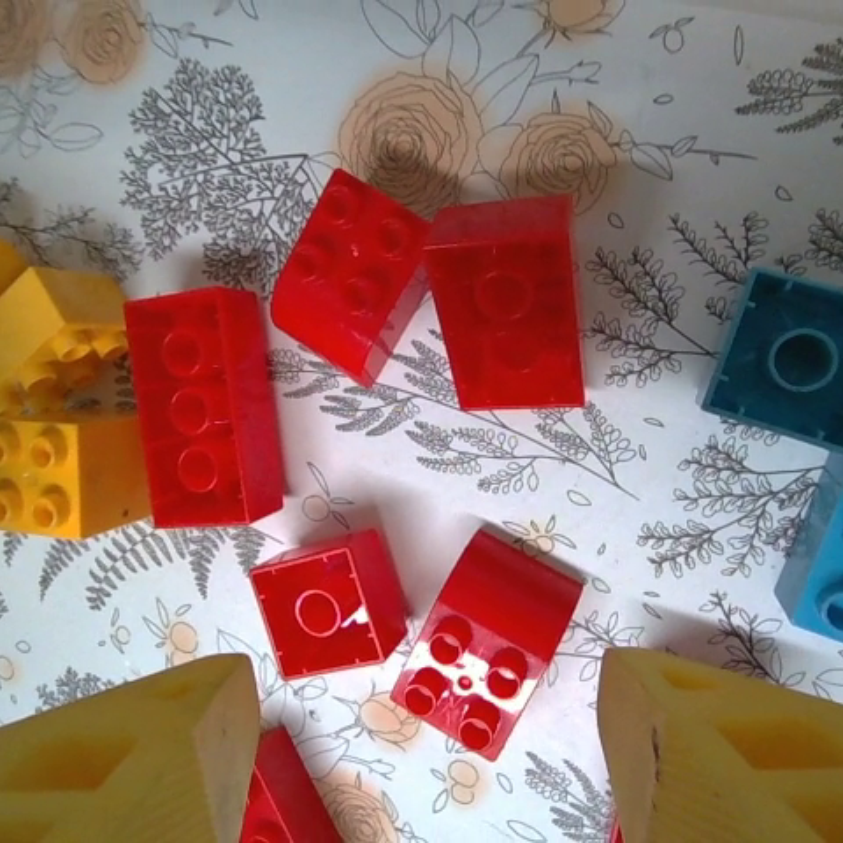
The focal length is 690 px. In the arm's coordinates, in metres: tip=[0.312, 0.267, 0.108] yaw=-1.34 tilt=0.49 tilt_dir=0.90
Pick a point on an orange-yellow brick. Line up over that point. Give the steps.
Orange-yellow brick: pixel (41, 341)
Where the gripper would land: (535, 532)
Offset right in the picture ≈ -0.130 m
Offset up in the picture ≈ 0.054 m
Picture right, in the arm's axes = (cos(yaw), sin(yaw)) = (cos(-1.34), sin(-1.34)) = (0.229, -0.973)
Picture up, in the arm's axes = (-sin(yaw), cos(yaw)) = (0.973, 0.229)
Move = offset right * picture right + offset up * picture up = -0.130 * (0.229, -0.973) + 0.054 * (0.973, 0.229) = (0.023, 0.139) m
New position = tip + move = (0.312, 0.267) + (0.023, 0.139) = (0.335, 0.406) m
Length of the move = sqrt(0.023^2 + 0.139^2) = 0.141 m
Lined up before the move (within 0.02 m)? 0.141 >= 0.02, so no
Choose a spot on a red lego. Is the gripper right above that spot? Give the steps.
Red lego: pixel (494, 627)
Where the gripper would land: (535, 532)
Offset right in the picture ≈ -0.008 m
Offset up in the picture ≈ -0.020 m
Picture right, in the arm's axes = (cos(yaw), sin(yaw)) = (cos(-1.34), sin(-1.34)) = (0.229, -0.973)
Picture up, in the arm's axes = (-sin(yaw), cos(yaw)) = (0.973, 0.229)
Move = offset right * picture right + offset up * picture up = -0.008 * (0.229, -0.973) + (-0.020) * (0.973, 0.229) = (-0.021, 0.003) m
New position = tip + move = (0.312, 0.267) + (-0.021, 0.003) = (0.291, 0.270) m
Length of the move = sqrt((-0.021)^2 + 0.003^2) = 0.021 m
Lined up (within 0.02 m)? 0.021 >= 0.02, so no
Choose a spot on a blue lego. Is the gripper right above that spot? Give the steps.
Blue lego: pixel (806, 359)
Where the gripper would land: (535, 532)
Offset right in the picture ≈ 0.061 m
Offset up in the picture ≈ 0.044 m
Picture right, in the arm's axes = (cos(yaw), sin(yaw)) = (cos(-1.34), sin(-1.34)) = (0.229, -0.973)
Picture up, in the arm's axes = (-sin(yaw), cos(yaw)) = (0.973, 0.229)
Move = offset right * picture right + offset up * picture up = 0.061 * (0.229, -0.973) + 0.044 * (0.973, 0.229) = (0.057, -0.049) m
New position = tip + move = (0.312, 0.267) + (0.057, -0.049) = (0.369, 0.218) m
Length of the move = sqrt(0.057^2 + (-0.049)^2) = 0.075 m
Lined up (within 0.02 m)? 0.075 >= 0.02, so no
